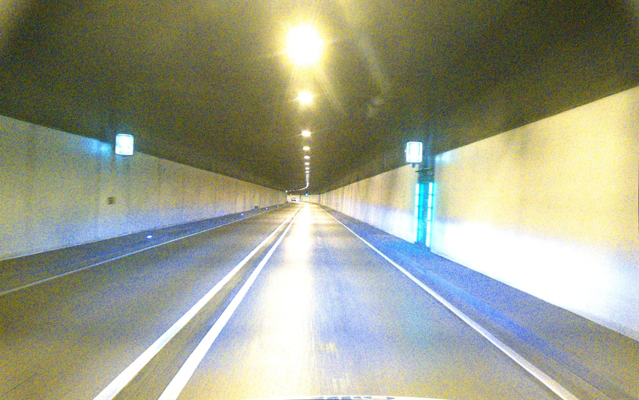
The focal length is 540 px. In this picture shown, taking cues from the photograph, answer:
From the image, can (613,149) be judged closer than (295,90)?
Yes

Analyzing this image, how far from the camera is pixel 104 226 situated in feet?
52.0

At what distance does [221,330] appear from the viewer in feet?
20.5

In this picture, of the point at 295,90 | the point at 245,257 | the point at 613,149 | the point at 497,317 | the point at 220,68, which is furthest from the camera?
the point at 295,90

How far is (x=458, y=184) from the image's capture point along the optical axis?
12.9 metres

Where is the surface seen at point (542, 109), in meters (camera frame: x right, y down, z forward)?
(3.40, -1.30, 8.39)

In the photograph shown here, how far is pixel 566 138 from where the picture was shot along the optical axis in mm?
7567

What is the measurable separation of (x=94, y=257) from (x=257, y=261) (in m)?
3.80

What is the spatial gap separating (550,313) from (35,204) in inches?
417

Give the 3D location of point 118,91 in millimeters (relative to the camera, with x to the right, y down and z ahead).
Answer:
(-6269, -3047, 16381)

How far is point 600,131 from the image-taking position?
22.0 ft

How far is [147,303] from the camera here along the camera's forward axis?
25.1 ft

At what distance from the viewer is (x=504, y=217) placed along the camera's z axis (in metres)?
9.78

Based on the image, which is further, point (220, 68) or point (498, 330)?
point (220, 68)

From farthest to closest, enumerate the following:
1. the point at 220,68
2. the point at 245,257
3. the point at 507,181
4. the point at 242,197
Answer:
the point at 242,197 > the point at 220,68 > the point at 245,257 > the point at 507,181

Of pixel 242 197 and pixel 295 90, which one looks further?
pixel 242 197

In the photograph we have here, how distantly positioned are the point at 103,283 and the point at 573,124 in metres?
7.81

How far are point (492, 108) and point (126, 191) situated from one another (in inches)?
481

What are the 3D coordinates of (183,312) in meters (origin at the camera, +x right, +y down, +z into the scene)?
(-1.89, 1.46, 7.17)

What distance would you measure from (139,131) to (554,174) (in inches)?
575

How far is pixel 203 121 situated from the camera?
85.9 feet

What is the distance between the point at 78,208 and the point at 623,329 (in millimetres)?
12699

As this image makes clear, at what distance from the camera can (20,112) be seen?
35.9 feet
